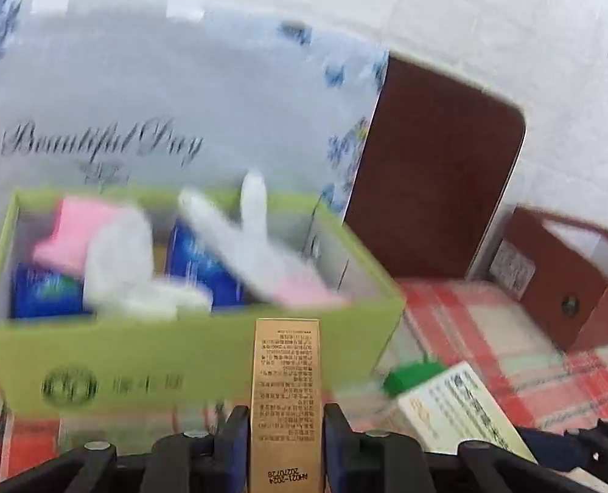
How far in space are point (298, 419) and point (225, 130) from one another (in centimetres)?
29.7

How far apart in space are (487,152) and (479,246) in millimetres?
131

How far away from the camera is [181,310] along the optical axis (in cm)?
24.8

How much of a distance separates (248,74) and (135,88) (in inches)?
3.65

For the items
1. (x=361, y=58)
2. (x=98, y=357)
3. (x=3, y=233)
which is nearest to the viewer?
(x=98, y=357)

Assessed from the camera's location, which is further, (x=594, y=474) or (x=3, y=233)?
(x=3, y=233)

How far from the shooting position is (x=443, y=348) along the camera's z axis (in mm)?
425

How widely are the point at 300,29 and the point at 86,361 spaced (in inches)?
11.94

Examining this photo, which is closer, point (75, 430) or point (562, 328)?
point (75, 430)

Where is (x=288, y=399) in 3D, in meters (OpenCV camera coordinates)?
(-0.005, 0.046, 0.132)

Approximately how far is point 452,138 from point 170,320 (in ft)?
1.17

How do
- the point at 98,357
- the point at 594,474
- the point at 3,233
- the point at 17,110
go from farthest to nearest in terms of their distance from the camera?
the point at 17,110 → the point at 3,233 → the point at 98,357 → the point at 594,474

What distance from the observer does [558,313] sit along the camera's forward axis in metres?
0.49

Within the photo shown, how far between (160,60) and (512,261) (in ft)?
1.58

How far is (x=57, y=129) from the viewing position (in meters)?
0.32

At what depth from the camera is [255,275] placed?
32.2 centimetres

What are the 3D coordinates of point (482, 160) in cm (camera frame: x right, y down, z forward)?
(20.4, -10.3, 48.8)

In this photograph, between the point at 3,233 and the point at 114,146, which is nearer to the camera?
the point at 3,233

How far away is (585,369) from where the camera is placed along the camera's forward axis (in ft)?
1.52

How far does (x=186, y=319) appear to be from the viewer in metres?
0.24

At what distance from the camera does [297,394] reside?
134mm

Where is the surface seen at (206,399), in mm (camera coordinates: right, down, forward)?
(-67, 105, 293)

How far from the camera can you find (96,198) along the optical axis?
1.100 ft
